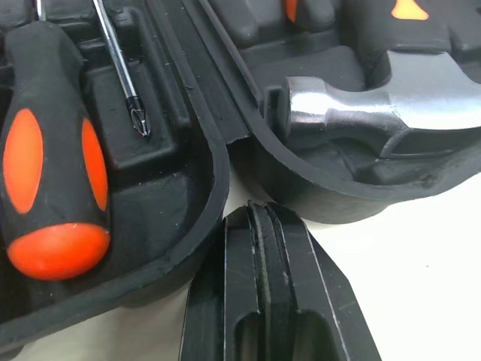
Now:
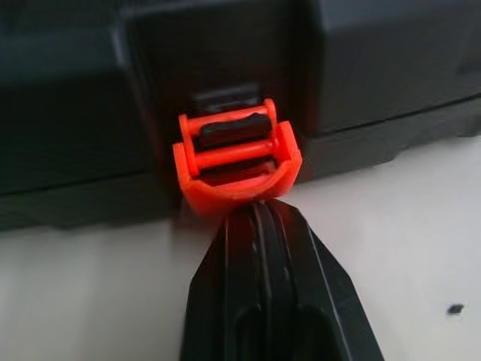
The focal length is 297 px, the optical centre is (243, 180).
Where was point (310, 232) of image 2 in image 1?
on the gripper
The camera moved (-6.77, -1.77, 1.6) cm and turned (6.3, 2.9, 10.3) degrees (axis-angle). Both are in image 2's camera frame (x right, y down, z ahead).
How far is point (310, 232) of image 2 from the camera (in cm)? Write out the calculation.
In image 1: it moves with the camera, so can't triangulate
Depth by eye ≈ 6.9 cm
